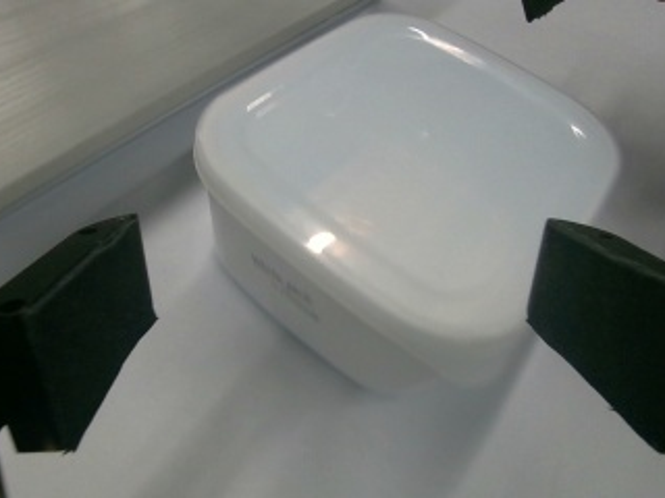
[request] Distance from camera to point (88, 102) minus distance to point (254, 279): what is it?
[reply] approx. 0.037 m
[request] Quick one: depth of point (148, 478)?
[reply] approx. 0.136 m
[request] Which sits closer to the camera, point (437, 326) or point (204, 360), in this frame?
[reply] point (437, 326)
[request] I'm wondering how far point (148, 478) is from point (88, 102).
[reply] approx. 0.160 m
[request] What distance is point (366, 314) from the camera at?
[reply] approx. 0.114 m
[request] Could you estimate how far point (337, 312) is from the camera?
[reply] approx. 0.134 m
